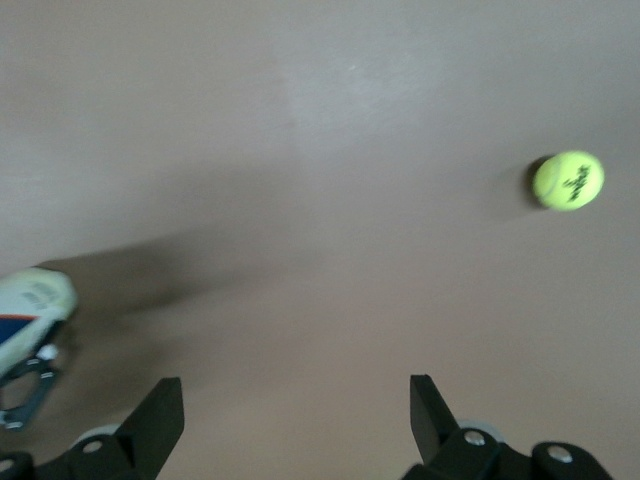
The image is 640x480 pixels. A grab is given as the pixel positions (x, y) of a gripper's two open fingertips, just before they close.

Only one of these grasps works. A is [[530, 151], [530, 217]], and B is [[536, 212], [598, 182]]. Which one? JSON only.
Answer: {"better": "B", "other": "misses"}

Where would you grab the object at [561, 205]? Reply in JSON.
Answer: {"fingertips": [[554, 217], [574, 142]]}

